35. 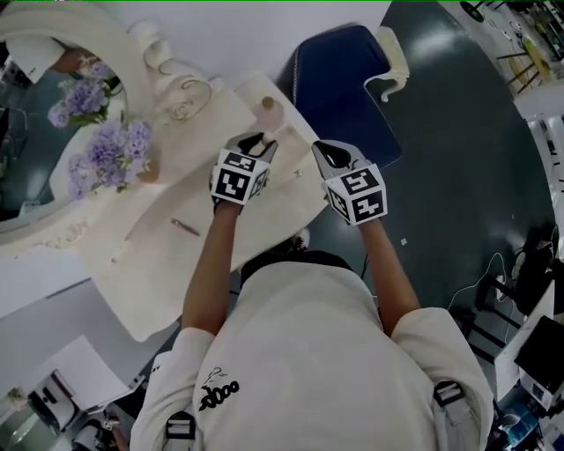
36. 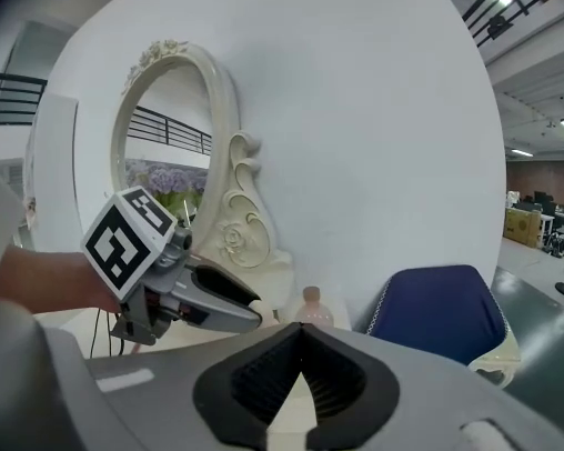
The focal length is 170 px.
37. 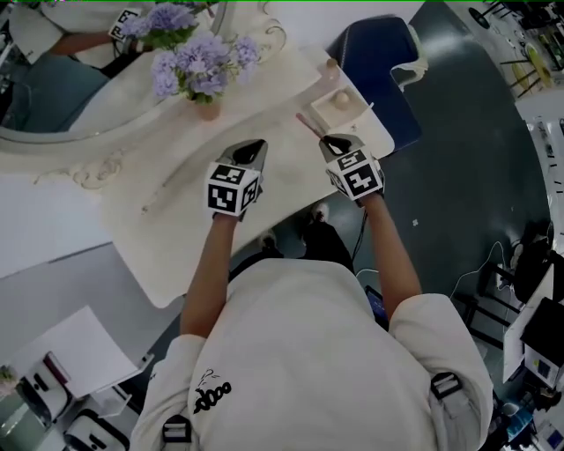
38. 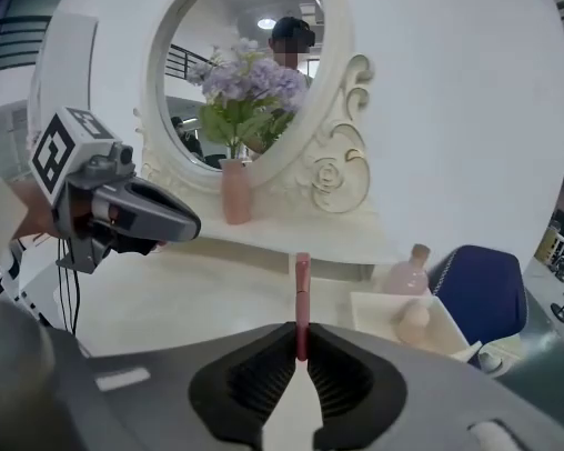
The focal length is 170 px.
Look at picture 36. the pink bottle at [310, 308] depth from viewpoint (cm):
26.7
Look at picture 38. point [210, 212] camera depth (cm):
42.3
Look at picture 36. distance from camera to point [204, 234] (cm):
40.8
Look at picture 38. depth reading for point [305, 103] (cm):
26.6
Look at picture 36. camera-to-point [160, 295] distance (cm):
13.4
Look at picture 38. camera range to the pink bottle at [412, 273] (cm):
22.3
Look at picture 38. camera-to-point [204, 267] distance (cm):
37.3
